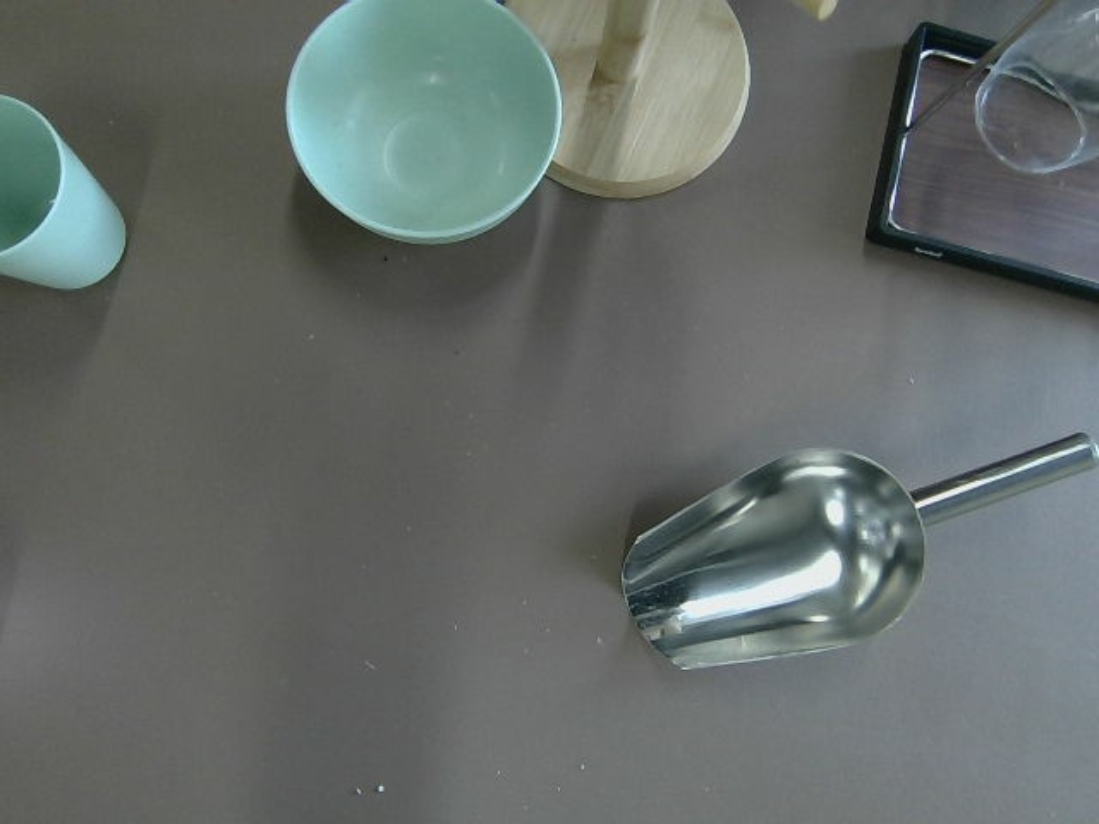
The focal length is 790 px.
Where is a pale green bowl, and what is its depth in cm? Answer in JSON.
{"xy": [423, 117], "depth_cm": 44.6}
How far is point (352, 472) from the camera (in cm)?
42.3
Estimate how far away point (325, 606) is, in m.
0.413
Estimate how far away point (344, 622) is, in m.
0.413
